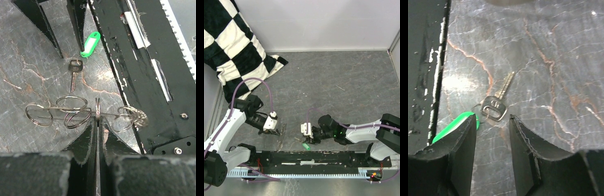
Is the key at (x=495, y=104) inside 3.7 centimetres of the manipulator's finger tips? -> Yes.
